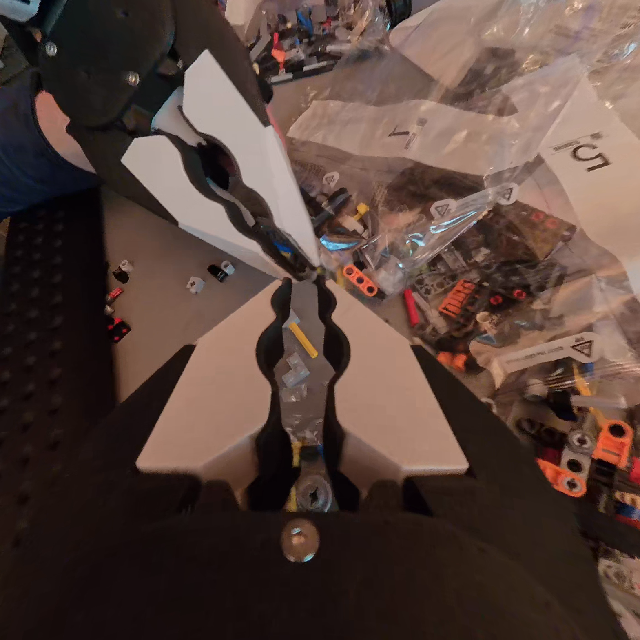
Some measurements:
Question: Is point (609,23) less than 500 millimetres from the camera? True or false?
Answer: True.

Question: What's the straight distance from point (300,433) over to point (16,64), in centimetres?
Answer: 434.7 centimetres

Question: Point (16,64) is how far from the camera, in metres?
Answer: I'd say 2.709 metres.

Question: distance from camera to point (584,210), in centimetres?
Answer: The camera is 17.1 centimetres from point (584,210).

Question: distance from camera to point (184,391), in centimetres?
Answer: Around 7.8 centimetres.

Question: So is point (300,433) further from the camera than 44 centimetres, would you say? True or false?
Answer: False.

